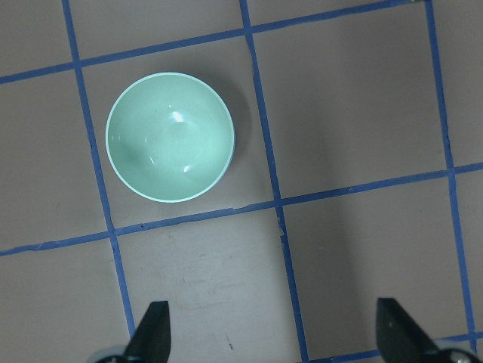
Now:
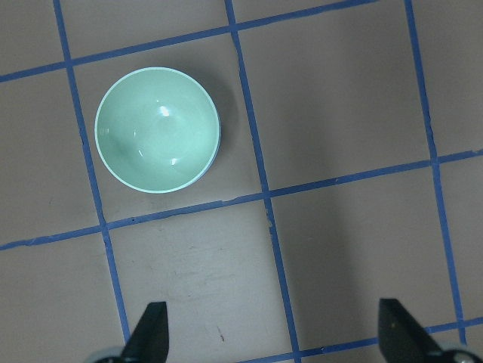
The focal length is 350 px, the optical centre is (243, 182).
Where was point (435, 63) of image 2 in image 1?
[454, 72]
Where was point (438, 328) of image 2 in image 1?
[449, 340]
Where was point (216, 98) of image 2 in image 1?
[229, 103]
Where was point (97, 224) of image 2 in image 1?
[105, 230]
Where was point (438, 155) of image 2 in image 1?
[455, 165]
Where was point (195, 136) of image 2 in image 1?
[207, 142]
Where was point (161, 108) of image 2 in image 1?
[174, 113]
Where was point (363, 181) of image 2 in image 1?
[377, 190]
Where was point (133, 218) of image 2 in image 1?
[142, 225]
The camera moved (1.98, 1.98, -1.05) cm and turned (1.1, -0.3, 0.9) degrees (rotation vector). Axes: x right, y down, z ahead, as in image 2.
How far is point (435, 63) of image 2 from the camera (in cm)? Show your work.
Match in image 1: (454, 72)
Lens distortion: small
Without the rotation = (454, 72) rotated by (-1.1, 0.3, -0.9) degrees = (454, 76)
Parallax in x = 454 - 435 = 19 px
Pixels from centre = 454 - 243 = 211 px
Depth = (focal length * move right - pixels from centre * move ahead) / parallax = (350 * 1.98 - 211 * (-1.05)) / 19 = (693 - (-221.55)) / 19 = 914.55 / 19 = 48.1 cm
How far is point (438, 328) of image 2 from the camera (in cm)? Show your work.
Match in image 1: (449, 340)
Lens distortion: small
Without the rotation = (449, 340) rotated by (-1.1, 0.3, -0.9) degrees = (456, 345)
Parallax in x = 456 - 438 = 18 px
Pixels from centre = 456 - 243 = 213 px
Depth = (focal length * move right - pixels from centre * move ahead) / parallax = (350 * 1.98 - 213 * (-1.05)) / 18 = (693 - (-223.65)) / 18 = 916.65 / 18 = 50.9 cm
